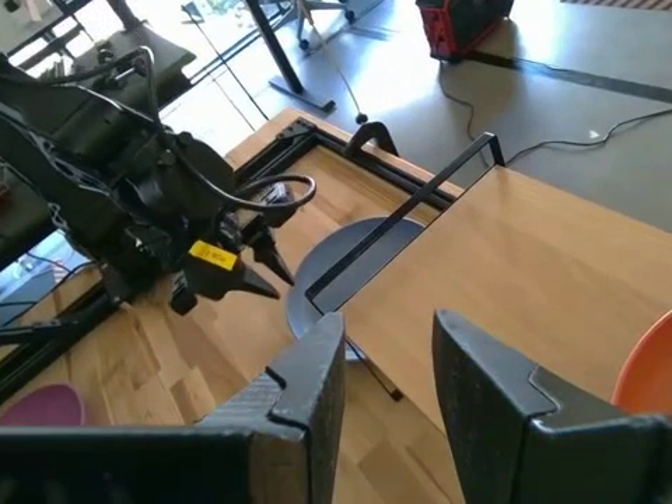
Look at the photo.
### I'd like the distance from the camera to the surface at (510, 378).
About 69 millimetres

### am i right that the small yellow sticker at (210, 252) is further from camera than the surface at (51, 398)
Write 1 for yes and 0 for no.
0

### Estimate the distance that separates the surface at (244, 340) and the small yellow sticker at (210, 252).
About 195 millimetres

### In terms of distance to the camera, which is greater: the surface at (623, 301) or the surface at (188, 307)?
The surface at (188, 307)

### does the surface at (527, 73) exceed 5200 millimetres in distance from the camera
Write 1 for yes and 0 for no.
0

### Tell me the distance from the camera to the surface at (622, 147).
About 1613 millimetres

